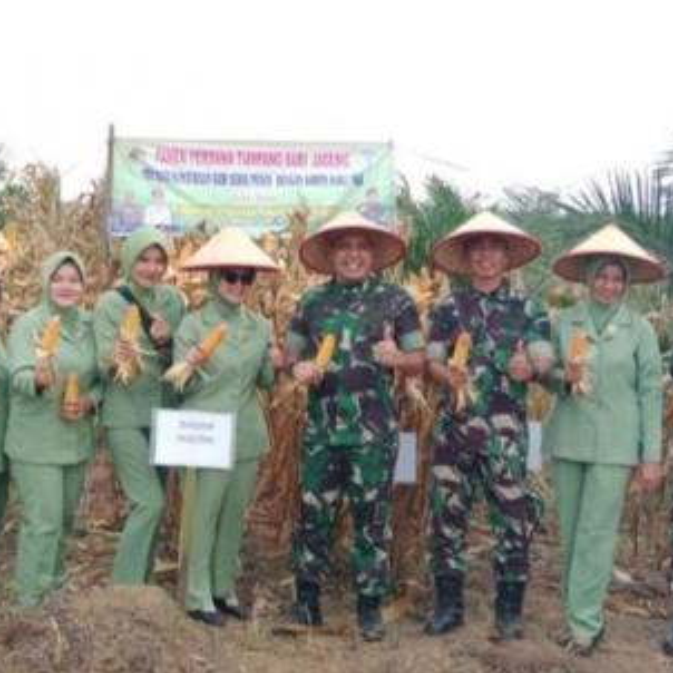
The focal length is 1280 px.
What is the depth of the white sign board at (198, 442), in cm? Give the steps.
Edges: (150, 439), (236, 439)
Actual size ~ 35.0 cm
Size in pixels = 236 - 150 = 86 px
Distance from the camera = focal length * actual size / size in pixels = 1280 * 35.0 / 86 = 520.9 cm
